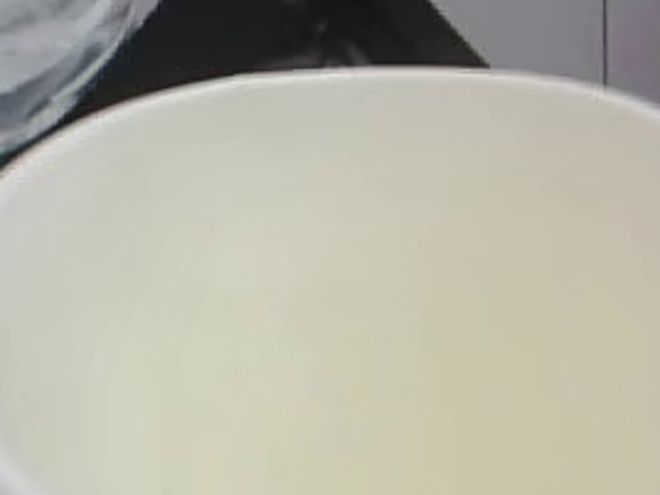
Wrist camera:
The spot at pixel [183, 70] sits 0.217 meters from the camera.
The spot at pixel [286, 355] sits 0.122 meters from the camera.
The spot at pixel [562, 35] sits 1.602 meters from the camera.
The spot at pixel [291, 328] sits 0.121 meters from the camera.
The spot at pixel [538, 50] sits 1.608 meters from the camera.
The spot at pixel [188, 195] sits 0.111 meters from the camera.
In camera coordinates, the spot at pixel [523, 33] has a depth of 1.598 meters.
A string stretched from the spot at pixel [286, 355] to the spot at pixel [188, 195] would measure 0.021 meters.
